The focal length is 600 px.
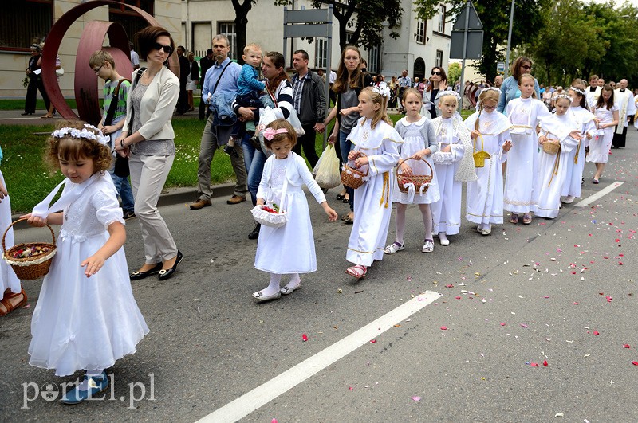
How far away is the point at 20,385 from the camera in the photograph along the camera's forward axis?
11.8 feet

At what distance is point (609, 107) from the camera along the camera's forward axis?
13.0 m

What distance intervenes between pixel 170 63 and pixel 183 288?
10.8ft

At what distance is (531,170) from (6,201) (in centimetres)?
653

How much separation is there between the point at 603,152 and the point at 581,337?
30.3 ft

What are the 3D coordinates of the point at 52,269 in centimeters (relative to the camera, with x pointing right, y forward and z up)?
(-153, 343, -33)

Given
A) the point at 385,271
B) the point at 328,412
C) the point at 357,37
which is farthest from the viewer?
the point at 357,37

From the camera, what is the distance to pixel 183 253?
21.2ft

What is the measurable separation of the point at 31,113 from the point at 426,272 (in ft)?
47.1

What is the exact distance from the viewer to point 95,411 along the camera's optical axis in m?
3.33

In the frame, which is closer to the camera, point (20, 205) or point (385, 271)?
point (385, 271)

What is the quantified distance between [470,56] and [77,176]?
11765mm

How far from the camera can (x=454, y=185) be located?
722 centimetres

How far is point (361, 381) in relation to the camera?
3.72m

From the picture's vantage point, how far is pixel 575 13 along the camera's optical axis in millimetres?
49000

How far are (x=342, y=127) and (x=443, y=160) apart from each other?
1913mm

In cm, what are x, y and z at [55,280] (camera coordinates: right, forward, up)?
(-149, 340, -39)

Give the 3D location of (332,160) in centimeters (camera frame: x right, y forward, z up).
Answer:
(18, 759, 65)

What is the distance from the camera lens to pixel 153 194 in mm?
5391

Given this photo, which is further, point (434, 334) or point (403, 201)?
point (403, 201)

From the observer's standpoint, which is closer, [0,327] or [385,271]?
[0,327]

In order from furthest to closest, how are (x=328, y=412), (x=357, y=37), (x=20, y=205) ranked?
(x=357, y=37) > (x=20, y=205) > (x=328, y=412)

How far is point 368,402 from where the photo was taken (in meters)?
3.48
